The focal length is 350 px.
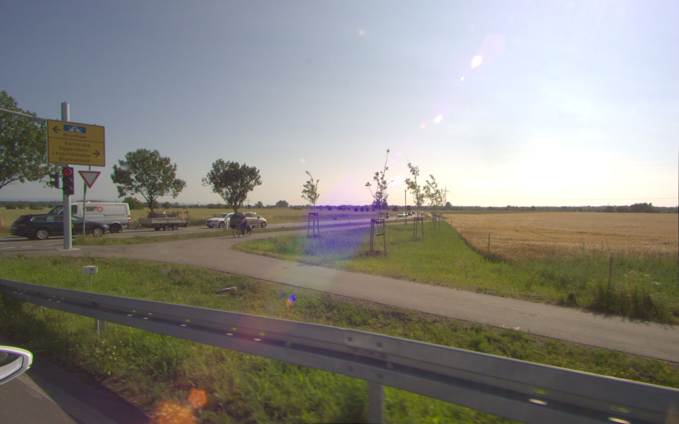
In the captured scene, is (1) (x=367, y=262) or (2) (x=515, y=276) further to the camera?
(1) (x=367, y=262)

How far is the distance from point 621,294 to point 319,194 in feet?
65.0

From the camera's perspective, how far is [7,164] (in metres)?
32.0

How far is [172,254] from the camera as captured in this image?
48.6 ft

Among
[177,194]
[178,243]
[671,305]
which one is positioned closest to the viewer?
[671,305]

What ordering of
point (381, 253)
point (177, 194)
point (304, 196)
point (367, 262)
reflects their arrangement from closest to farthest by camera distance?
point (367, 262) → point (381, 253) → point (304, 196) → point (177, 194)

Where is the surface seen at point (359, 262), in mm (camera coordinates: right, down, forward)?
(802, 1775, 14507)

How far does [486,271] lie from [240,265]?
9.57m

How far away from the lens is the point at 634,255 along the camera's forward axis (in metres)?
17.7

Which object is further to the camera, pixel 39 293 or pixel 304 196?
pixel 304 196

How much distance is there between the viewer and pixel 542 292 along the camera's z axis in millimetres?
10449

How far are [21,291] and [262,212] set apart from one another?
72299mm

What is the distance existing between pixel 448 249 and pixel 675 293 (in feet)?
38.2

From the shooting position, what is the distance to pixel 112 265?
11.9m

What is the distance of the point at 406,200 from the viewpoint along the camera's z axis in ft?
146

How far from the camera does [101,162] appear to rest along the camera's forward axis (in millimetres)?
15617

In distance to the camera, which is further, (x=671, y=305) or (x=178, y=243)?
(x=178, y=243)

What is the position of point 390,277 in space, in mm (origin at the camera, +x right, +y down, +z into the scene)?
(1730, 1934, 11820)

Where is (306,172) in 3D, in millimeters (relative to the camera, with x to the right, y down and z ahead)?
(-2578, -3381, 26878)

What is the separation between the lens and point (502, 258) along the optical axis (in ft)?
53.2

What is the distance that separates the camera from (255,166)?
5570 cm

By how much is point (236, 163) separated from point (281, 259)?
43.9m

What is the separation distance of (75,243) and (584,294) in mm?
21172
